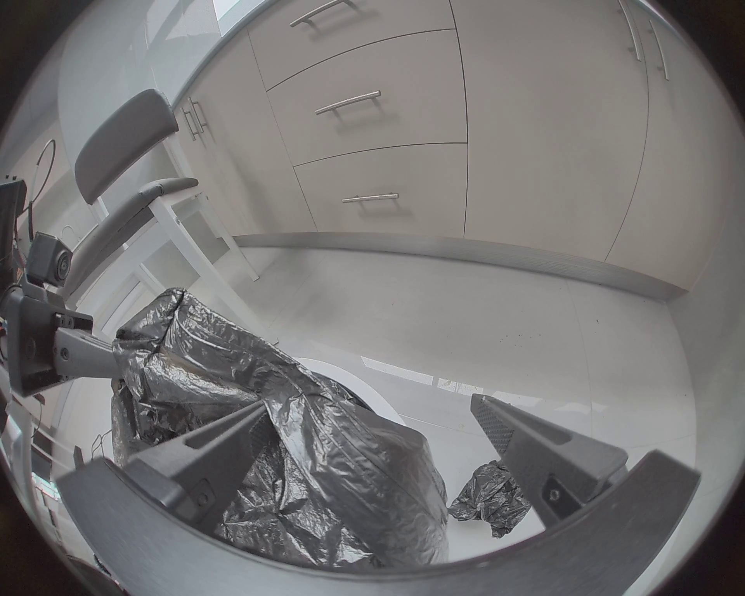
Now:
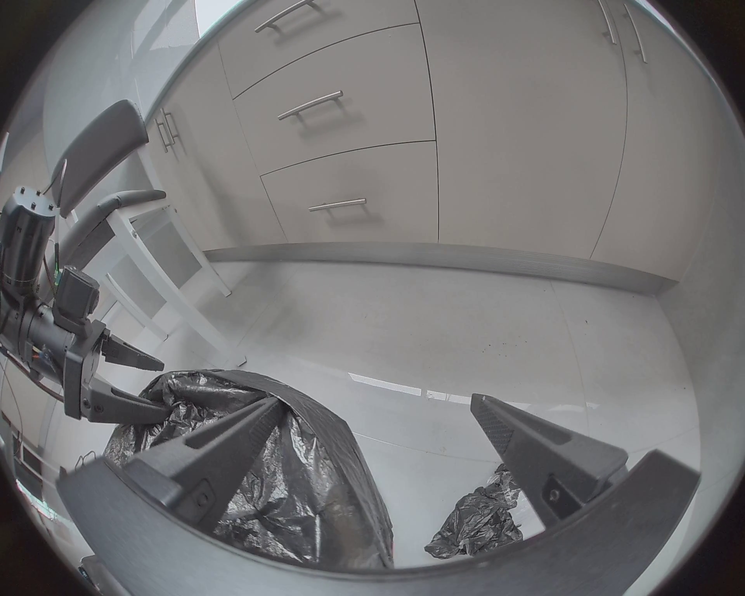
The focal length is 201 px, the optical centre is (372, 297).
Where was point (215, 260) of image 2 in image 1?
[243, 246]
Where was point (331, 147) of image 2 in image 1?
[366, 143]
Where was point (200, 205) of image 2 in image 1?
[229, 192]
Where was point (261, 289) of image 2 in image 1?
[289, 275]
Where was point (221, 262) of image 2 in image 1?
[249, 248]
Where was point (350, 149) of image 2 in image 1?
[385, 146]
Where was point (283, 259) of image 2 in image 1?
[310, 247]
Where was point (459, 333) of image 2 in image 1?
[479, 325]
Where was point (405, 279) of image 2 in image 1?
[429, 271]
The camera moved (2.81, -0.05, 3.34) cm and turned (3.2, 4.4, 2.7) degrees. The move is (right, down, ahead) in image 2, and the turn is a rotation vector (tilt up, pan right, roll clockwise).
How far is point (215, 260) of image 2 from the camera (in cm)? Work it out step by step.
In image 1: (243, 246)
Lens distortion: too large to triangulate
Depth by eye ≈ 96.1 cm
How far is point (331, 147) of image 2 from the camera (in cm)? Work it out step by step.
In image 1: (366, 143)
Lens distortion: too large to triangulate
Depth by eye ≈ 35.6 cm
